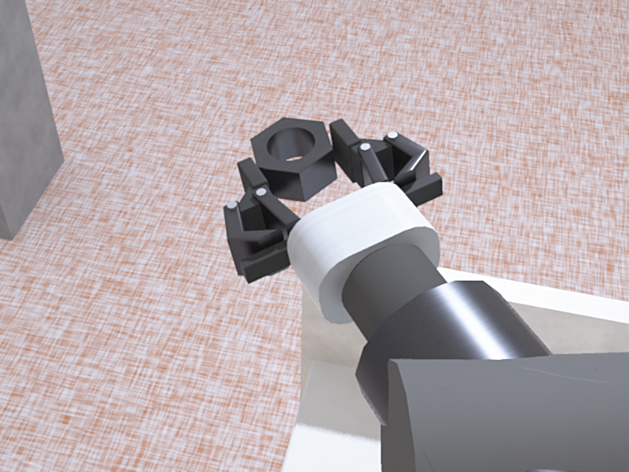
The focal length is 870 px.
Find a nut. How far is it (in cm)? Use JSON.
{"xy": [299, 171], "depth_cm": 41.6}
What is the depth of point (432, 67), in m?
2.11
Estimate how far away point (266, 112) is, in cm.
197.2
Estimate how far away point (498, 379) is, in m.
0.29
